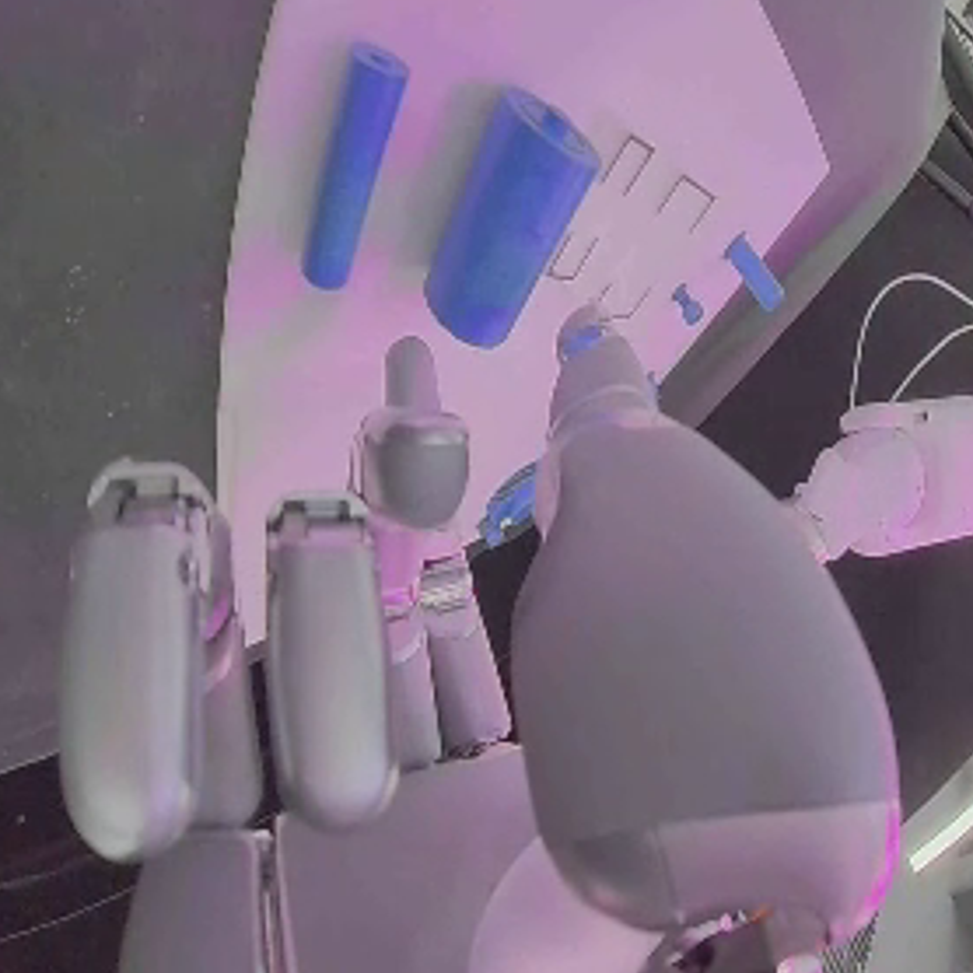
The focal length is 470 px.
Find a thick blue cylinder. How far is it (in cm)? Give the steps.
Location: (505, 215)
Endpoints: (457, 198), (557, 248)
Apparent size = √((557 - 457)² + (248 - 198)²) = 112 px
Actual size ≈ 3.1 cm
Depth = focal length × actual size / apparent size = 470 × 3.1 / 112 = 13.0 cm
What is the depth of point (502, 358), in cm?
23.2
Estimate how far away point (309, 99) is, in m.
0.09
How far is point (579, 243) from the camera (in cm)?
17.6
